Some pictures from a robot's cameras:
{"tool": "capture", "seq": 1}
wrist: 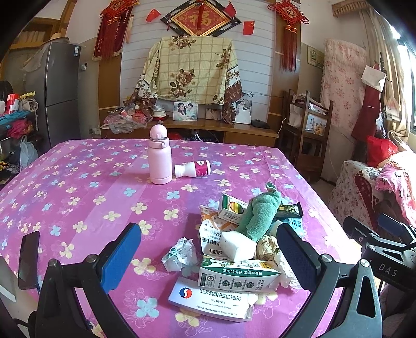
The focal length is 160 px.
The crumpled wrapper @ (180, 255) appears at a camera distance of 9.3 in.
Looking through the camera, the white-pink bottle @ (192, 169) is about 19.1 in away.
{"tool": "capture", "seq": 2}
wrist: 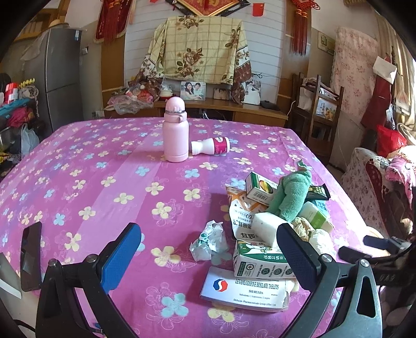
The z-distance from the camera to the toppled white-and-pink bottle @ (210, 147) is 17.5 in.
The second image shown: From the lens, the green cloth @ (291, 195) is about 9.3 in away.
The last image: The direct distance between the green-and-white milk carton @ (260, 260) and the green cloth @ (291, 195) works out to 4.9 in.
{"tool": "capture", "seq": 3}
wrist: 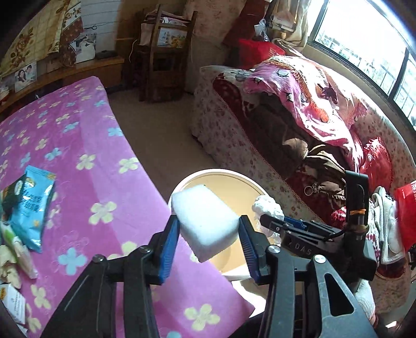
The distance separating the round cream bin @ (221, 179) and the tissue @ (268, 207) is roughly 8.0 in.
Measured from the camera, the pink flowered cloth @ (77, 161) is 8.3 in away.
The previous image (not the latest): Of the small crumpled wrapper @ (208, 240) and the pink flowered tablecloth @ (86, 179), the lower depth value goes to the small crumpled wrapper.
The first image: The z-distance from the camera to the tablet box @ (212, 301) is 6.8 in.
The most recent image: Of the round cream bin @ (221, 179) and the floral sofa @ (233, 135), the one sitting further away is the floral sofa.
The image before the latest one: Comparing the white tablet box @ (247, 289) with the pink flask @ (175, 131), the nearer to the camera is the white tablet box.
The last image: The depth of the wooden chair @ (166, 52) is 39.1 in.
